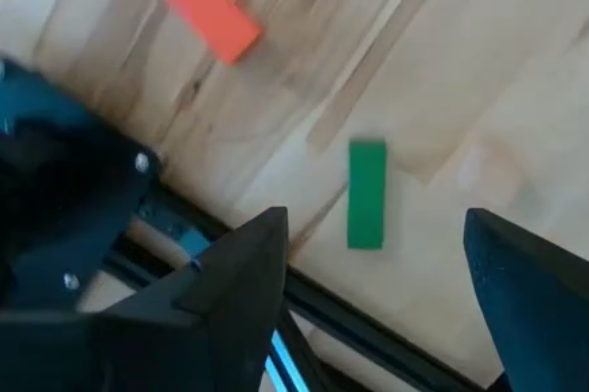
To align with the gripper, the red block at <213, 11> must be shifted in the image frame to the right.
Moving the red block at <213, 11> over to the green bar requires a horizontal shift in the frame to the right.
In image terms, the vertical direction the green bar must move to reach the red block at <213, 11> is up.
